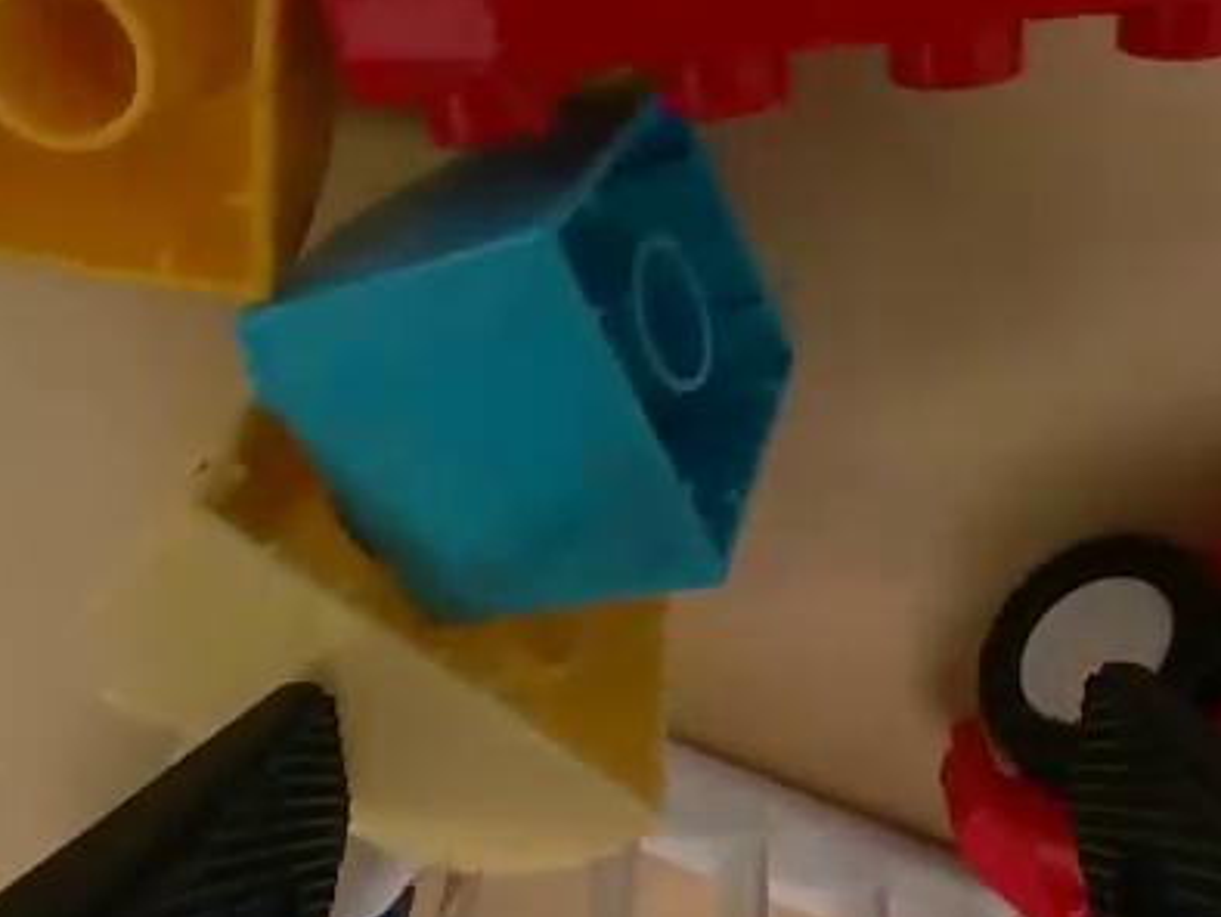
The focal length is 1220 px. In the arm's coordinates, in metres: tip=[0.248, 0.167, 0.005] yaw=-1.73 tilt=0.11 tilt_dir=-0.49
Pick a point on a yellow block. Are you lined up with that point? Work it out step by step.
Yellow block: at (506, 738)
Going straight down, the gripper lands at: (701, 504)
Gap right in the image ≈ -0.017 m
Gap up in the image ≈ -0.003 m
Image right, in the arm's axes = (cos(yaw), sin(yaw)) = (cos(-1.73), sin(-1.73)) = (-0.159, -0.987)
Image up, in the arm's axes = (-sin(yaw), cos(yaw)) = (0.987, -0.159)
Move = gap right × image right + gap up × image up = -0.017 × (-0.159, -0.987) + (-0.003) × (0.987, -0.159) = (0.000, 0.017) m
New position = tip + move = (0.248, 0.167) + (0.000, 0.017) = (0.248, 0.184) m
Length of the move = √(0.000² + 0.017²) = 0.017 m
Lined up (within 0.02 m)? 0.017 < 0.02, so yes
